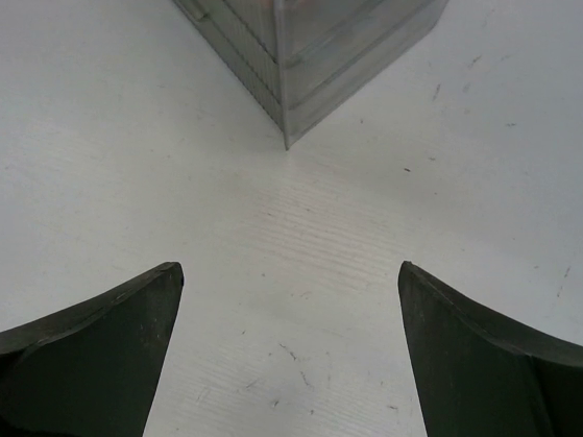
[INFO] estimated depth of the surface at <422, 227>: 304 mm
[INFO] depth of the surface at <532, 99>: 319 mm
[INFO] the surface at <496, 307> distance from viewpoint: 293 mm
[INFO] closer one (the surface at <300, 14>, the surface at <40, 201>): The surface at <300, 14>
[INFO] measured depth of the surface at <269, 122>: 320 mm
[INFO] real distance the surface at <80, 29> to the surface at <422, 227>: 314 mm
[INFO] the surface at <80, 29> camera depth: 336 mm
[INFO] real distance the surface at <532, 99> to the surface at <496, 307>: 168 mm
